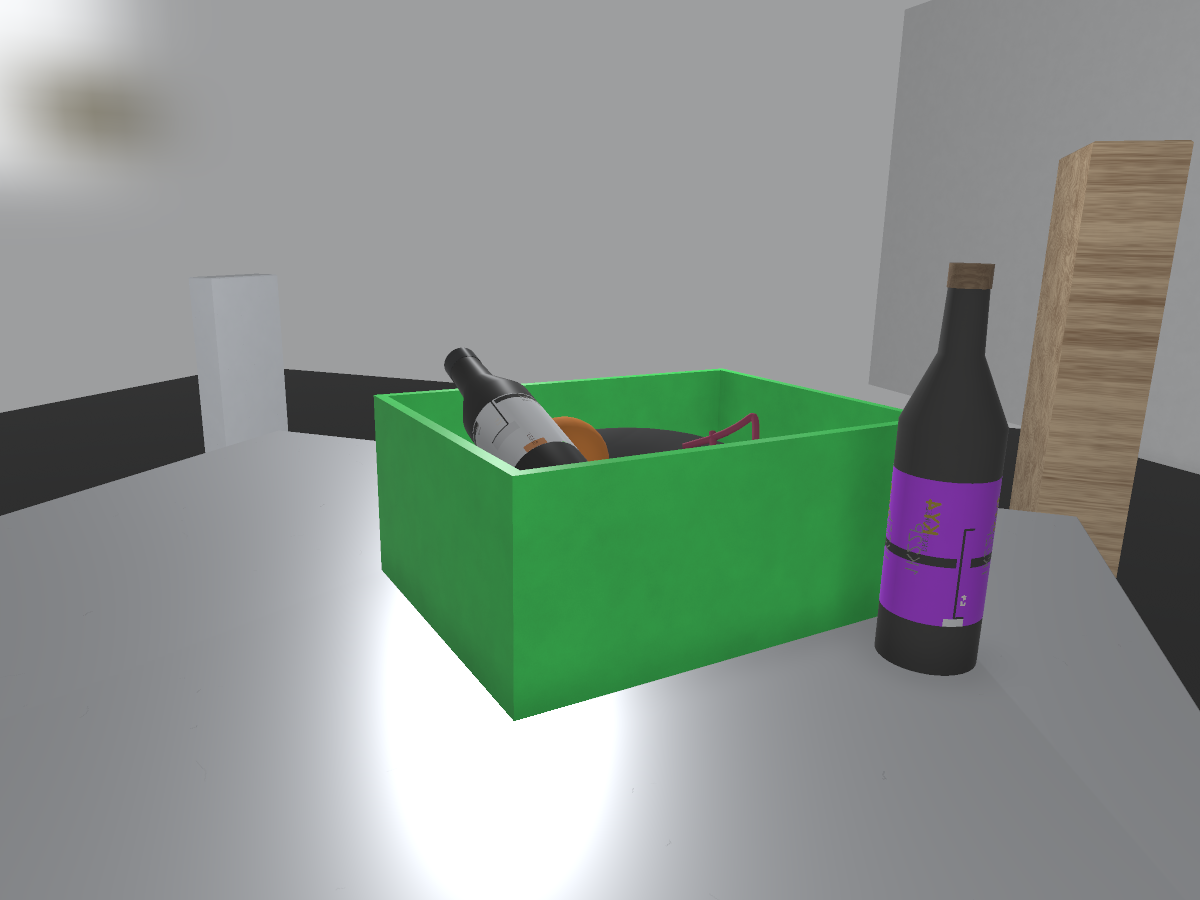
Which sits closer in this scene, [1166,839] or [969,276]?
[1166,839]

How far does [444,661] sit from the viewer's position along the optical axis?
2.135 feet

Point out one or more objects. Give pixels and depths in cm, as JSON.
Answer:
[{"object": "bottle", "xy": [945, 494], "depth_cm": 61.2}]

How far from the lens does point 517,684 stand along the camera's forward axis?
1.862 ft

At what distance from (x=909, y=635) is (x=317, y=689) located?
435 millimetres

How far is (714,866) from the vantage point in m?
0.445

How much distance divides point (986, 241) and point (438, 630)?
5.247m

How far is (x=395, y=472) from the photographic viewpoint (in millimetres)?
748

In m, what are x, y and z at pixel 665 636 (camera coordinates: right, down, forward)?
(0.048, 0.135, 0.624)

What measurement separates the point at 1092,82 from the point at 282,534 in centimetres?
490.9

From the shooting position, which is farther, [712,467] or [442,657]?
[442,657]

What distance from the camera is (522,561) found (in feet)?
1.800

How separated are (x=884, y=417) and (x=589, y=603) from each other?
349 mm

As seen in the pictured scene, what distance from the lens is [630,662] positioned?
2.011ft

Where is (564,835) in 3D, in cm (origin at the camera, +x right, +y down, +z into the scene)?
(-1.9, 20.9, 46.5)

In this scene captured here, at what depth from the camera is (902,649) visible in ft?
2.140

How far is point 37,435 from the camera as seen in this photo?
4.279m

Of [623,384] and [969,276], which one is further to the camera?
[623,384]
